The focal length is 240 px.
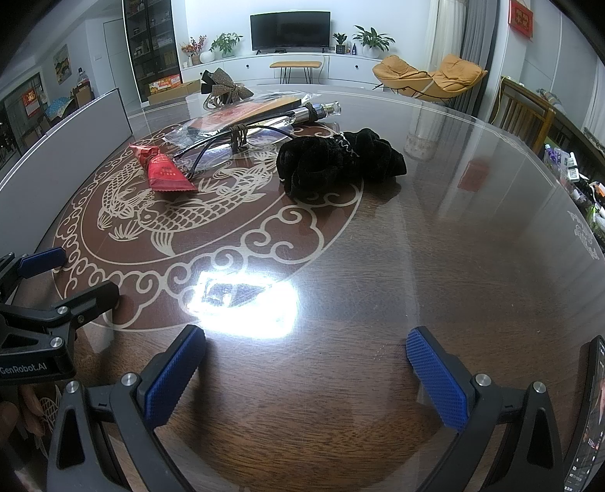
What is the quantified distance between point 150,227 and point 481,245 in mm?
262

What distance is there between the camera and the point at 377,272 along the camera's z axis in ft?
0.445

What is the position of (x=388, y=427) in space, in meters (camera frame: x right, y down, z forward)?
(0.040, 0.083, 0.081)

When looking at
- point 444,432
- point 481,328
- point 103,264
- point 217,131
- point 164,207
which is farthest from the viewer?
point 217,131

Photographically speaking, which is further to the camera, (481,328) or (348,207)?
(348,207)

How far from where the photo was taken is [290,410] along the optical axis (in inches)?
3.51

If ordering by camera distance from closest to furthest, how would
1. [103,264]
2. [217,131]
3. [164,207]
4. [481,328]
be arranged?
[481,328] < [103,264] < [164,207] < [217,131]

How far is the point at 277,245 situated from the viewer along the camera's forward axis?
0.149 metres

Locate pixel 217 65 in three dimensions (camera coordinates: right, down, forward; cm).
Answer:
(-103.5, -222.6, 217.0)

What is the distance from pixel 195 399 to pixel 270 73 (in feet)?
9.844

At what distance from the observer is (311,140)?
15.6 cm

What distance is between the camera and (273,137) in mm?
246

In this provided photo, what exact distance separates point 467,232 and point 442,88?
6.286 ft

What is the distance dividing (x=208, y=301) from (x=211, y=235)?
0.050 m

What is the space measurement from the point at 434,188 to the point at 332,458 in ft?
0.714

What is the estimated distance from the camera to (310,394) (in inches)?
3.70

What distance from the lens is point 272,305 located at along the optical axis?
0.123 meters

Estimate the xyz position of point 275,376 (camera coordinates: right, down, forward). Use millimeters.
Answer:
(-13, 61, 99)

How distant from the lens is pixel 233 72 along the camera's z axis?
2241mm

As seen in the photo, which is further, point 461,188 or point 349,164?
point 461,188

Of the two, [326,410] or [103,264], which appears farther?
[103,264]

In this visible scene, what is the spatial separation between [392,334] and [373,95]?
17.62 inches

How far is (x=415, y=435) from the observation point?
0.077 meters
